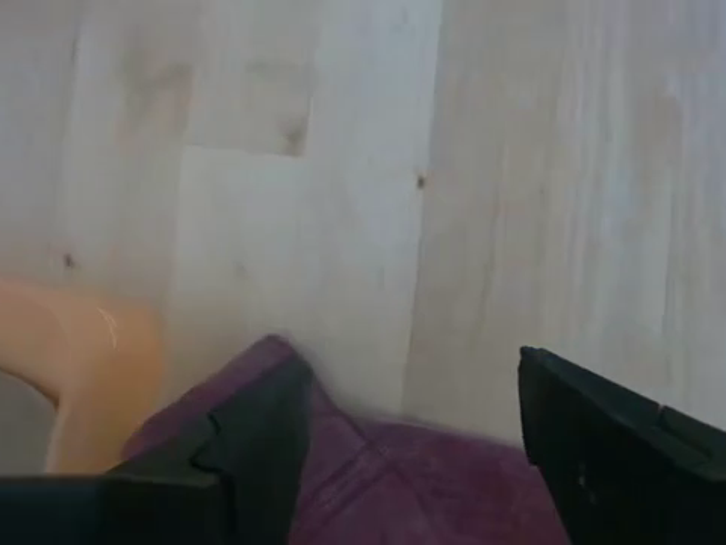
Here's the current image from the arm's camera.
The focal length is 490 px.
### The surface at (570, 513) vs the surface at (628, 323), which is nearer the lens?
The surface at (570, 513)

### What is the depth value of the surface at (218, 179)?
193 mm

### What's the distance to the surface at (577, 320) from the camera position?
186 mm

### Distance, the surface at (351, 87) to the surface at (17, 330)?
161 mm

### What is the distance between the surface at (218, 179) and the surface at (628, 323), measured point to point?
168 mm

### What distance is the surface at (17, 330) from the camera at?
188 mm

